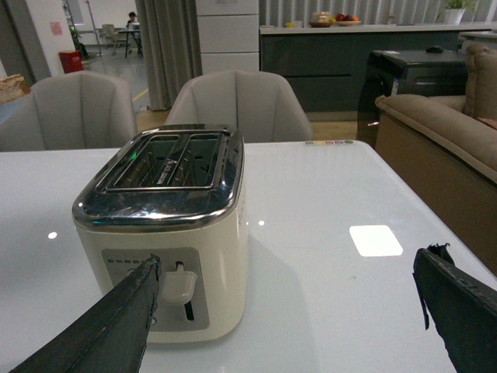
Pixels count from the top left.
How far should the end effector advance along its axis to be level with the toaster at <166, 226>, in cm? 12.2 centimetres
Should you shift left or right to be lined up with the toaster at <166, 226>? left
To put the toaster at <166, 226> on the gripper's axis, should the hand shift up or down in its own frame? down
